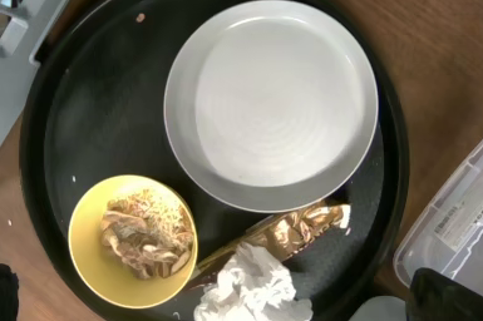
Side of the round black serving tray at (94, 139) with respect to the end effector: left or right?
left
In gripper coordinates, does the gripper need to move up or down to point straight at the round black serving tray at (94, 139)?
down
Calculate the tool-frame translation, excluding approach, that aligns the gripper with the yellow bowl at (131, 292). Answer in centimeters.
left: 7.5cm; down: 21.8cm
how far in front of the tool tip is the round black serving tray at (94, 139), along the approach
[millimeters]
~300mm
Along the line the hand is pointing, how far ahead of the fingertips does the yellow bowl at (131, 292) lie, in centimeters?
~21.4cm
